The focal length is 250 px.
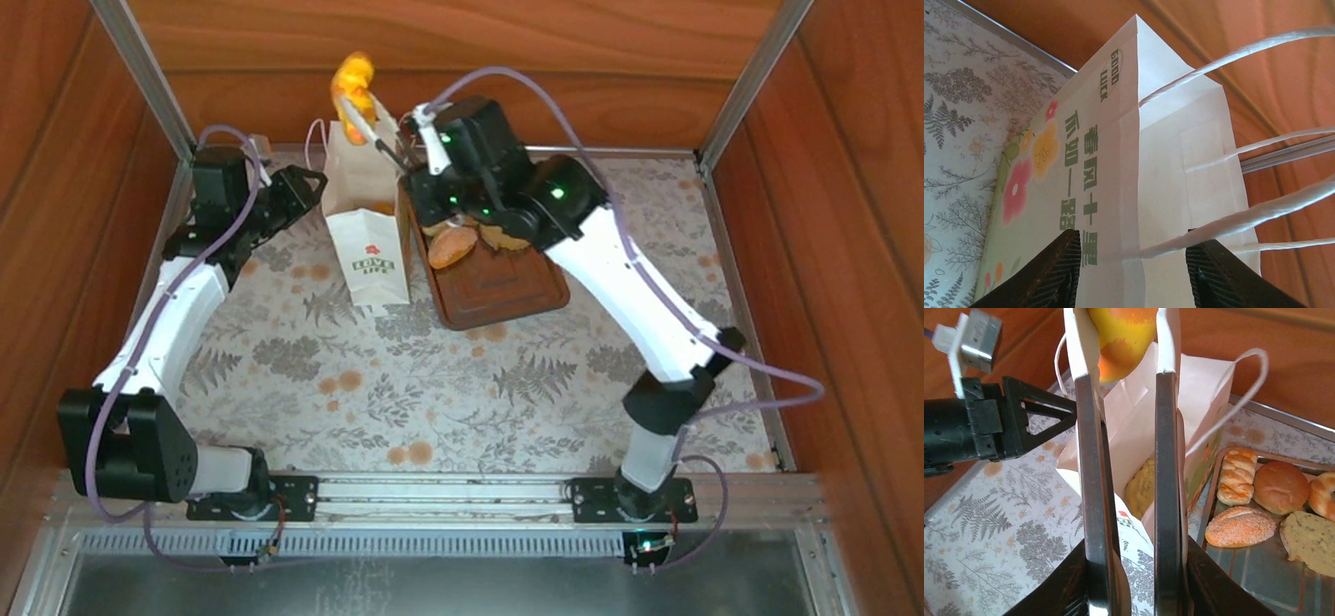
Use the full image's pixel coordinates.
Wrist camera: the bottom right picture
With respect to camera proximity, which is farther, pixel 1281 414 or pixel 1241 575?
pixel 1281 414

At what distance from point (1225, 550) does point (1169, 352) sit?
42.1cm

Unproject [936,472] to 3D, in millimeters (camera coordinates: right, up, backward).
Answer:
(-167, -7, -213)

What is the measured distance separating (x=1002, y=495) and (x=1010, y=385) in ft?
1.385

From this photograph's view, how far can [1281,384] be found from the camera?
0.518 metres

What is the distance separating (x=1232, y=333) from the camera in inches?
19.57

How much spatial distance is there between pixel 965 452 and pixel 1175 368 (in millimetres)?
198

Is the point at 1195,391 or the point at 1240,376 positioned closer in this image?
the point at 1195,391

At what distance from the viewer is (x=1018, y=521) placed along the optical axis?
0.523 m

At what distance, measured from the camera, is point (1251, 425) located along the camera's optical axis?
54.2 centimetres

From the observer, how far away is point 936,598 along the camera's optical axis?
475mm

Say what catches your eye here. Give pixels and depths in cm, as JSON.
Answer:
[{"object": "yellowish bread", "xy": [1145, 487], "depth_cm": 44.8}, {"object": "pale flat bread", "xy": [1313, 541], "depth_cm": 39.9}, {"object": "brown roll", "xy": [1281, 486], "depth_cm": 42.4}, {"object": "orange loaf", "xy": [1241, 525], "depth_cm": 40.0}, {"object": "striped croissant", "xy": [1237, 476], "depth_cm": 44.5}, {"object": "mango", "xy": [1117, 341], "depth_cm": 11.9}]

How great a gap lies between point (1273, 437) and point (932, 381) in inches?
27.93

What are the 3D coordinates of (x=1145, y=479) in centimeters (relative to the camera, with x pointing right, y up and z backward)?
(2.8, -2.6, -45.4)

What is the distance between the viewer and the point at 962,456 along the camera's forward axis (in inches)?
8.32

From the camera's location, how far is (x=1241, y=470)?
17.67 inches

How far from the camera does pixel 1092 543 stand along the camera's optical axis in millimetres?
74

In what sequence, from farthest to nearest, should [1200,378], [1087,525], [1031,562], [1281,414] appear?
[1281,414] → [1031,562] → [1200,378] → [1087,525]
